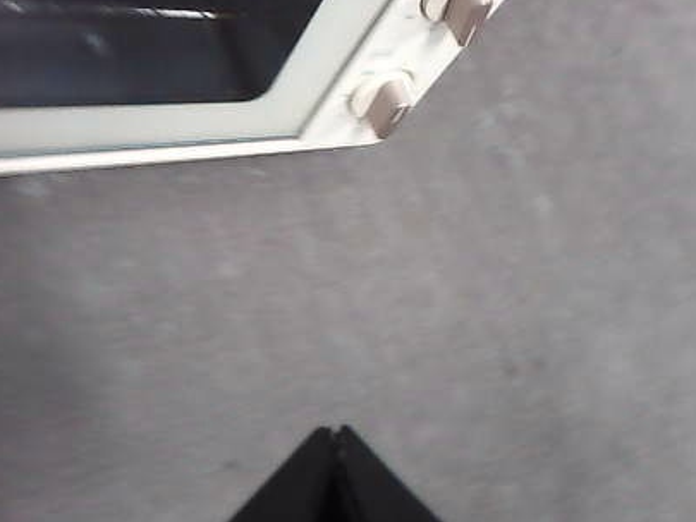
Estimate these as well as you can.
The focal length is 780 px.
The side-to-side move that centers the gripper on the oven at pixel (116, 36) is 3.5 in to the left.
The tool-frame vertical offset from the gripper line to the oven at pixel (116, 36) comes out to 2.3 in up.
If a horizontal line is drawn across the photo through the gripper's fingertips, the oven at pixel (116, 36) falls above it.
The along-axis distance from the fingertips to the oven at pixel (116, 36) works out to 8.9 in.
